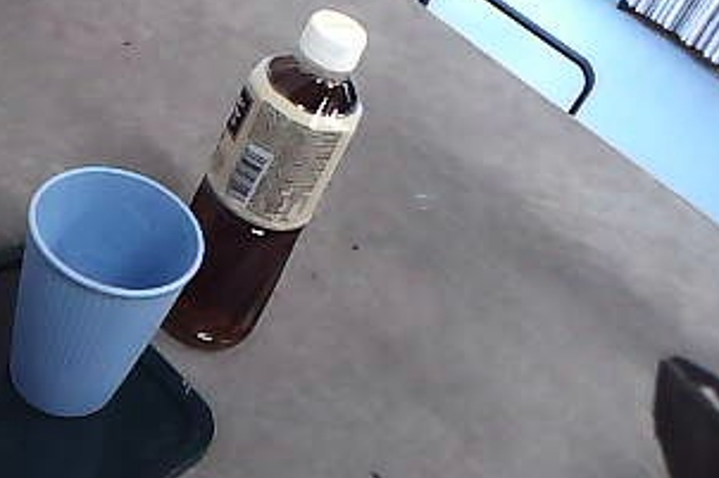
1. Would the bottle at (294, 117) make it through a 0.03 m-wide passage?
no
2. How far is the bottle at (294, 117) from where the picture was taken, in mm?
533 mm
